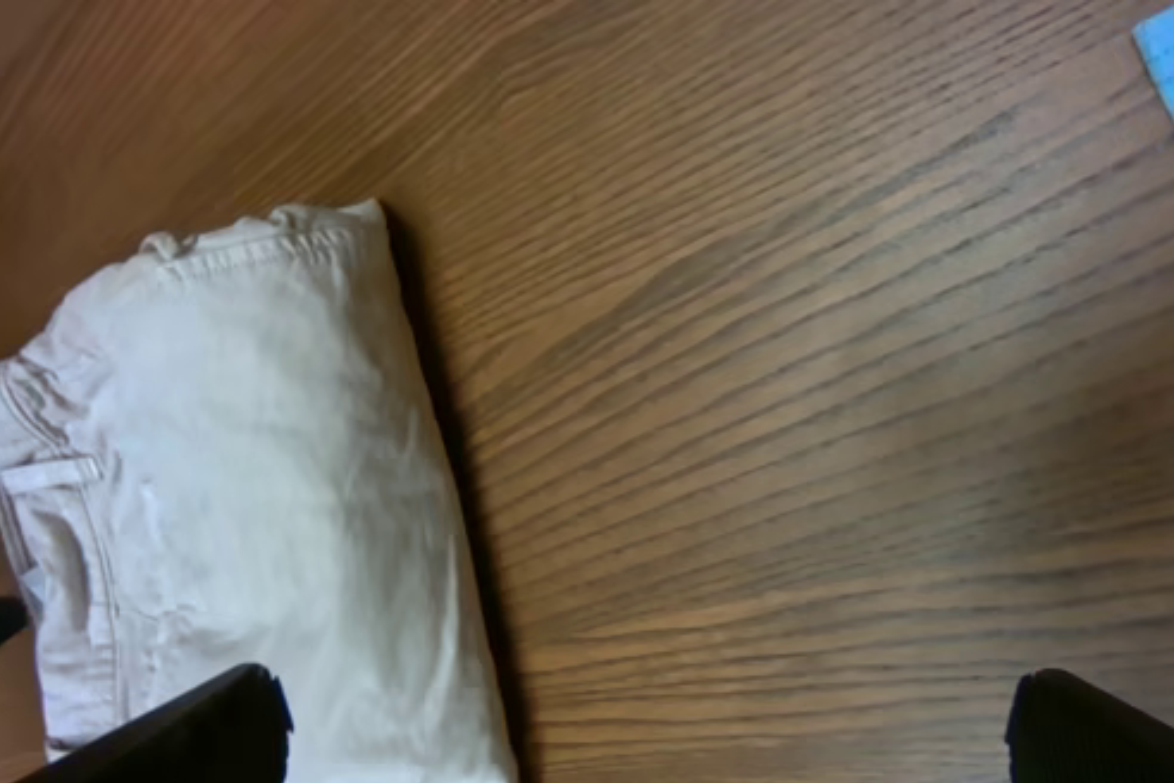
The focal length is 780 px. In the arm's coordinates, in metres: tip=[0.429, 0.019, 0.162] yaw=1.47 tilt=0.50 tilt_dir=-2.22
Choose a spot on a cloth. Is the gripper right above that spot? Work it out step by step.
Cloth: at (201, 438)
Where the gripper would land: (877, 451)
Offset right in the image ≈ -0.246 m
Offset up in the image ≈ -0.007 m
Image right, in the arm's axes = (cos(yaw), sin(yaw)) = (cos(1.47), sin(1.47)) = (0.101, 0.995)
Image up, in the arm's axes = (-sin(yaw), cos(yaw)) = (-0.995, 0.101)
Move = offset right × image right + offset up × image up = -0.246 × (0.101, 0.995) + (-0.007) × (-0.995, 0.101) = (-0.018, -0.245) m
New position = tip + move = (0.429, 0.019) + (-0.018, -0.245) = (0.411, -0.226) m
Distance to move = √((-0.018)² + (-0.245)²) = 0.246 m
Lined up (within 0.02 m)? 0.246 ≥ 0.02, so no
